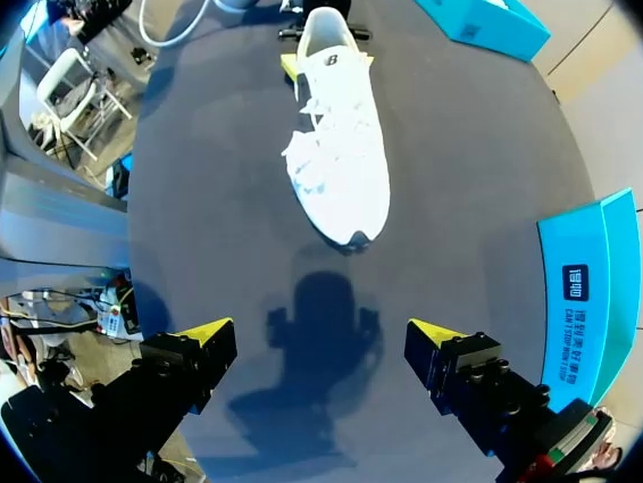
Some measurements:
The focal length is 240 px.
### Please tell me the depth of the spot at (410, 59) as seen from the camera. Measure in centimetres. Leave out the unit.
30.7

### Estimate the distance between the camera and the spot at (167, 251). Measure in centimetres. Leave out the unit.
27.7

### Which of the spot at (450, 350) and the spot at (499, 291) is the camera farther from?
spot at (499, 291)

